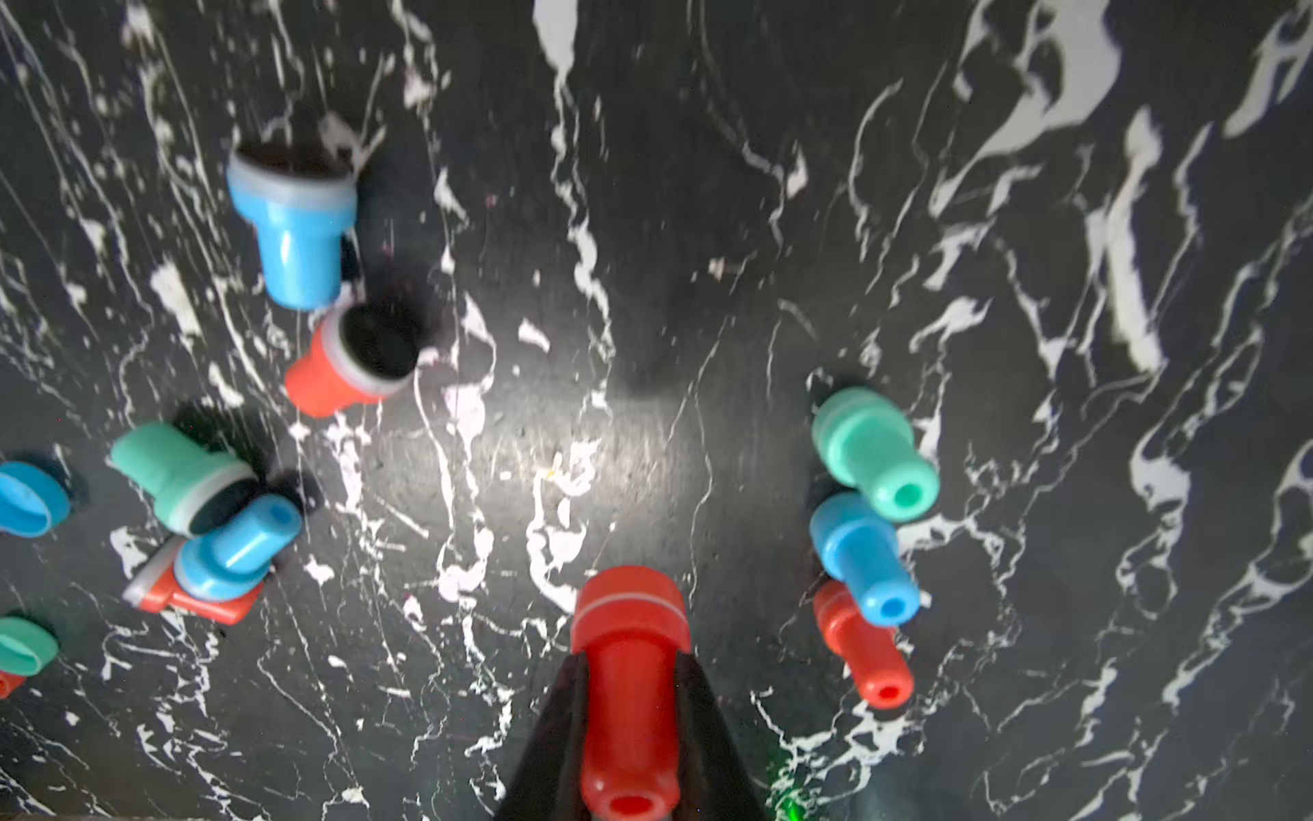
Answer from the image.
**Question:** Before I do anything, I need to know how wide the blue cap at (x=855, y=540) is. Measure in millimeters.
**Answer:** Maybe 24 millimeters.

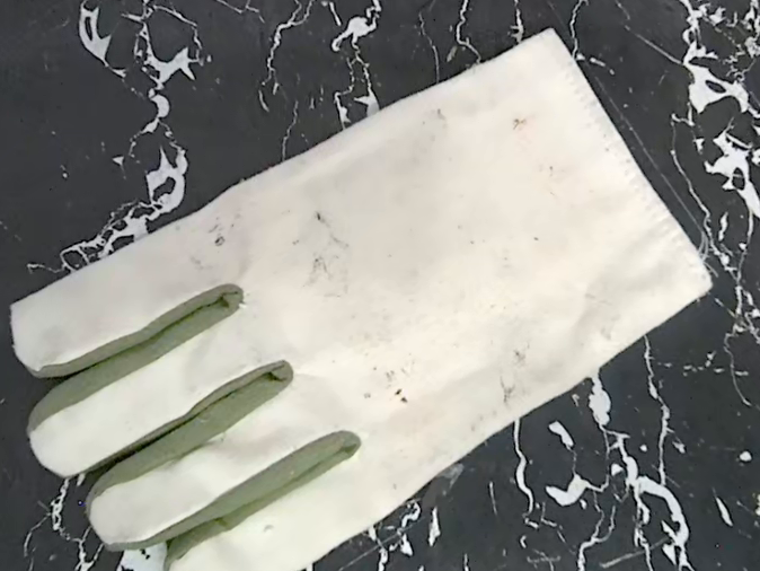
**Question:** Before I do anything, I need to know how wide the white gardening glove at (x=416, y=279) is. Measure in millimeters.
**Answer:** Maybe 132 millimeters.

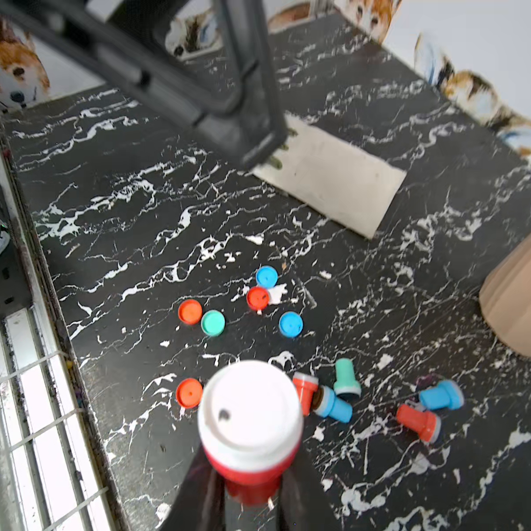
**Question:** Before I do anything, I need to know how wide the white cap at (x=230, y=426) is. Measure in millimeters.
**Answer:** Maybe 24 millimeters.

